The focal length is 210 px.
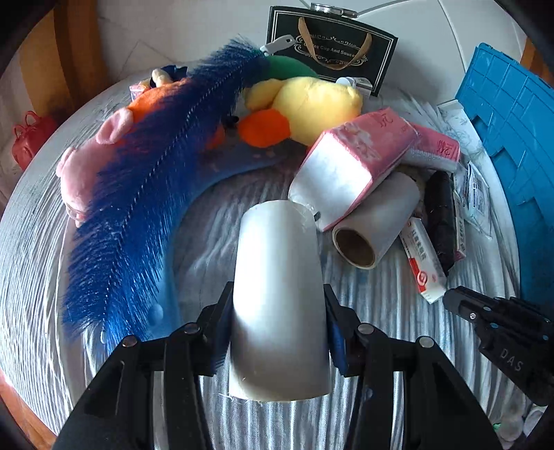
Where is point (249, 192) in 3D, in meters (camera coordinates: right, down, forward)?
(-0.026, -0.042, 0.207)

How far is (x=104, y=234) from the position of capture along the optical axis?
0.096 metres

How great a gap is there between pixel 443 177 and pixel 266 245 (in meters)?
0.275

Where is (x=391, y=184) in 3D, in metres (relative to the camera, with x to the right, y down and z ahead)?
(0.104, -0.045, 0.168)

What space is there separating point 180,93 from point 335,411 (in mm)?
279

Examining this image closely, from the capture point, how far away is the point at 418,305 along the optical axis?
0.531 ft

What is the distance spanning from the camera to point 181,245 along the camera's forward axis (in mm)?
172

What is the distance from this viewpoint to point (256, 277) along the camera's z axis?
9.1 centimetres

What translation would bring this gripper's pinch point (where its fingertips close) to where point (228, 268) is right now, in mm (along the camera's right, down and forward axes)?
(-37, -8, 33)

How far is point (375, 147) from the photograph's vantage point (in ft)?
0.406

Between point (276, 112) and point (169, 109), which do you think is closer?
point (169, 109)

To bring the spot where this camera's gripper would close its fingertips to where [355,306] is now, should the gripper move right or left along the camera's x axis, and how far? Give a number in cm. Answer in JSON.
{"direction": "right", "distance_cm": 6.5}

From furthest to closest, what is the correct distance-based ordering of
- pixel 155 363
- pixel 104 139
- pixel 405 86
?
pixel 405 86 → pixel 104 139 → pixel 155 363

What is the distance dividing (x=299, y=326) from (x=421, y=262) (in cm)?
15.7

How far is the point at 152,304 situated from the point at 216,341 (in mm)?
85

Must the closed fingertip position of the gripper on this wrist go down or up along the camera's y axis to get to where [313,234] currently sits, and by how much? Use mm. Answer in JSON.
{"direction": "up", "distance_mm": 35}

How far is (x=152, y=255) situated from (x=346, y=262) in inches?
5.99

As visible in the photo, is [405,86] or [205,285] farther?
[405,86]

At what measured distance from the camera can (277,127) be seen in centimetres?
17.1

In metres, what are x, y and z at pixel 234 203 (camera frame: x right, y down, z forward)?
(-0.040, -0.030, 0.199)

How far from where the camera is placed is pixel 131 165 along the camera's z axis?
10.5cm

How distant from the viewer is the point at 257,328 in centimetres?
7.8

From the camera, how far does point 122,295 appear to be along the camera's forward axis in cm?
10.3

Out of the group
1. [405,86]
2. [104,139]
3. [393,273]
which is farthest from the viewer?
[405,86]

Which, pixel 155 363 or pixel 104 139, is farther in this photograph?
pixel 104 139

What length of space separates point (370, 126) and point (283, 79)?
0.362 ft

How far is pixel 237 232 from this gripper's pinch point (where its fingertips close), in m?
0.073
